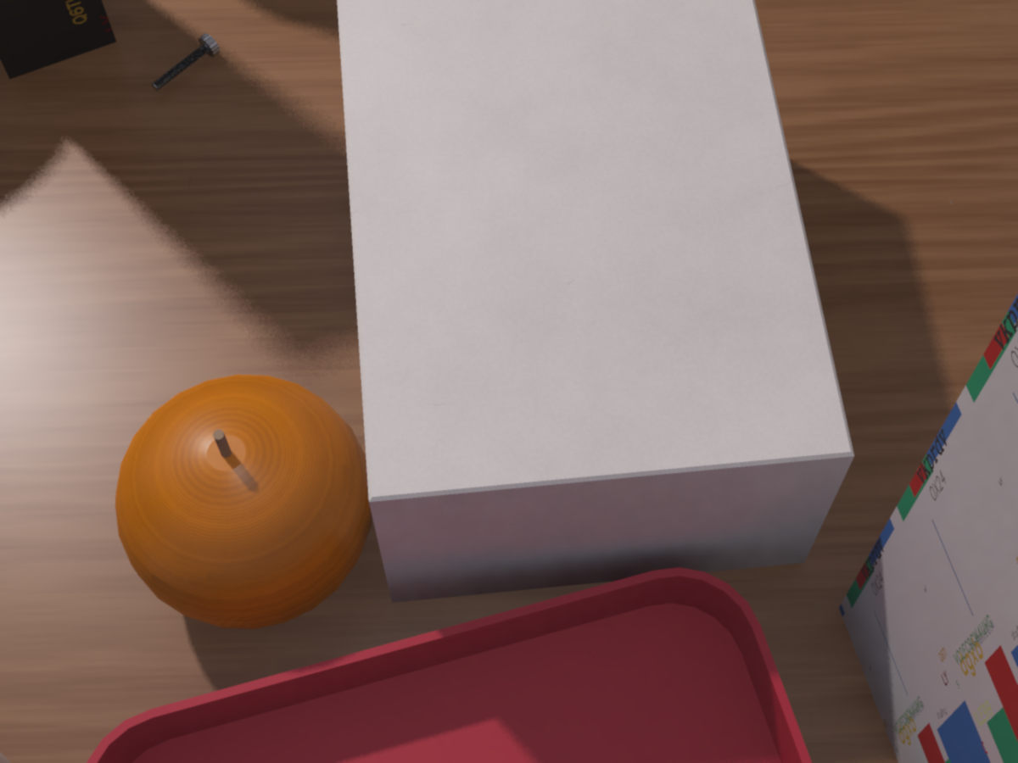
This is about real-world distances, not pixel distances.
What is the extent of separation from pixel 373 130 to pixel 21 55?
14.9cm

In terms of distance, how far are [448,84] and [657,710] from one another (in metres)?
0.165

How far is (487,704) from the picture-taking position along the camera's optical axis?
38.6 centimetres

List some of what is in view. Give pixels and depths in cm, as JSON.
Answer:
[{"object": "box", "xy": [581, 295], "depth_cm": 36.2}]

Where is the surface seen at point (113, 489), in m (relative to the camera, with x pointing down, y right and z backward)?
(0.029, -0.106, -0.417)

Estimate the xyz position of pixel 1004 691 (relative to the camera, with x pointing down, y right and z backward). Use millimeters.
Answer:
(60, 97, -303)

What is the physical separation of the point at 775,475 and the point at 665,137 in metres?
0.090

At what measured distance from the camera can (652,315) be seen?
1.179ft

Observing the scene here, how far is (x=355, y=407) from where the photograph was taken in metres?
0.427

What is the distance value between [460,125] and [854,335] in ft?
0.429

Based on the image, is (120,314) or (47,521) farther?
(120,314)

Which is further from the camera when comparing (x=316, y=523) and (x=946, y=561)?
(x=316, y=523)

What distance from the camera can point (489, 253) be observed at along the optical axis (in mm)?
367

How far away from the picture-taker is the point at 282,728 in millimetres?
384

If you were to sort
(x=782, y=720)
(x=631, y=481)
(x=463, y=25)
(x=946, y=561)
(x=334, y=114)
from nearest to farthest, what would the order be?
(x=946, y=561) < (x=631, y=481) < (x=782, y=720) < (x=463, y=25) < (x=334, y=114)

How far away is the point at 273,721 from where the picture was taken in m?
0.385

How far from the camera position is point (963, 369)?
0.431 m

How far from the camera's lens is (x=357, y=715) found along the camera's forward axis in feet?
1.264
